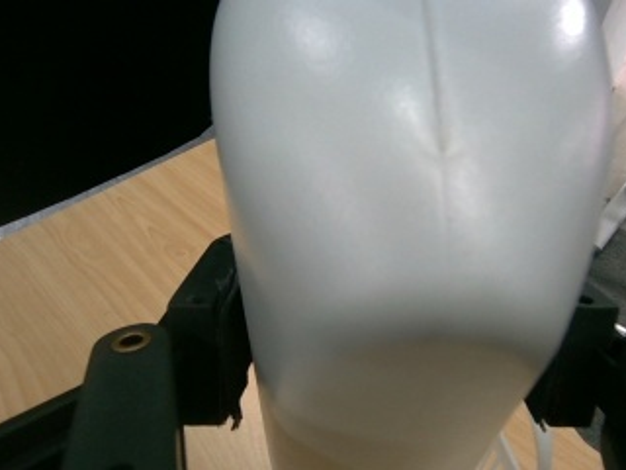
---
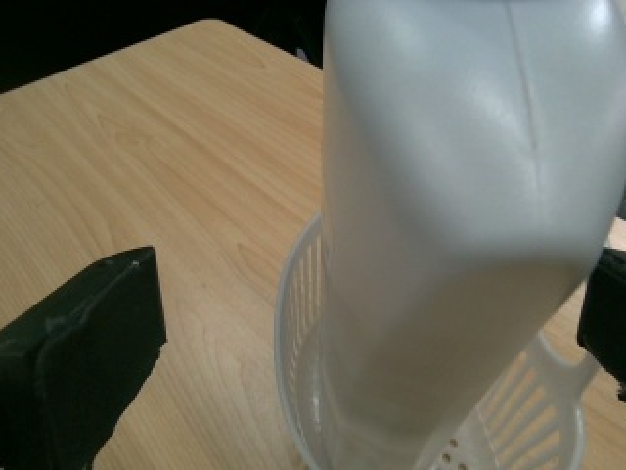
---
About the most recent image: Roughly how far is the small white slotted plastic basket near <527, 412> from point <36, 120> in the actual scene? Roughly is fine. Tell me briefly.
Around 0.45 m.
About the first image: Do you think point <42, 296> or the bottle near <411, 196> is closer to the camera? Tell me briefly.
Going with the bottle near <411, 196>.
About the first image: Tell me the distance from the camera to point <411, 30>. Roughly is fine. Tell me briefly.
Looks like 0.05 m.
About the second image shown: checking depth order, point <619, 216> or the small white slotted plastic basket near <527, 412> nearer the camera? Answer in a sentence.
It looks like the small white slotted plastic basket near <527, 412> is nearer.
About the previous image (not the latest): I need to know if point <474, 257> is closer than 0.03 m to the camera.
No
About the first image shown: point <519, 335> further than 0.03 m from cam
Yes
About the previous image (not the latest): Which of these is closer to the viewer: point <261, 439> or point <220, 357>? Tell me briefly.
Point <220, 357>, I think.
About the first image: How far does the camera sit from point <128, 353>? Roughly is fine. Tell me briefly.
Depth: 0.07 m.
